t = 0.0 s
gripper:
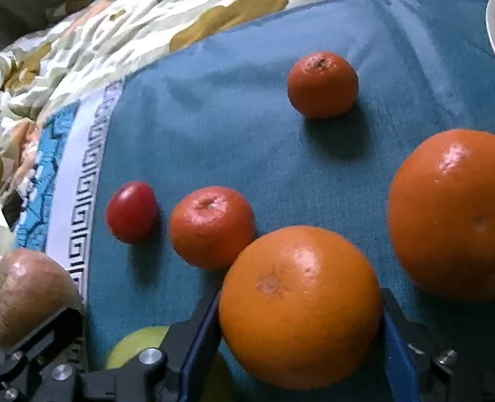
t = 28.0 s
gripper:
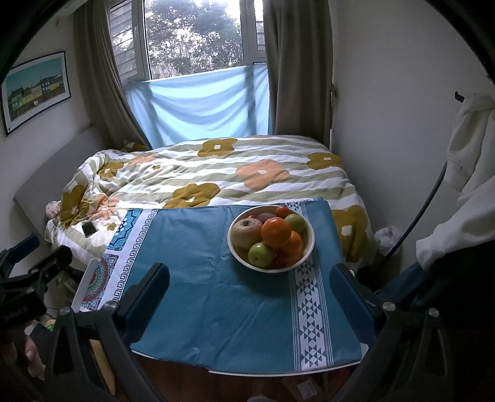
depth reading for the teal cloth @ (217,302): 13.6 in
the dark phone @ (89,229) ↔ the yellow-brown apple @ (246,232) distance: 37.9 in
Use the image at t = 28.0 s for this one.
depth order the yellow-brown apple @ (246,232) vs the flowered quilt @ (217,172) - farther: the flowered quilt
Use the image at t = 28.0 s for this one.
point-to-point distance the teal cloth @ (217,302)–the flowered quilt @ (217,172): 32.1 in
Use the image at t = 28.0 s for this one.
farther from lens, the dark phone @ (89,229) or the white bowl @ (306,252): the dark phone
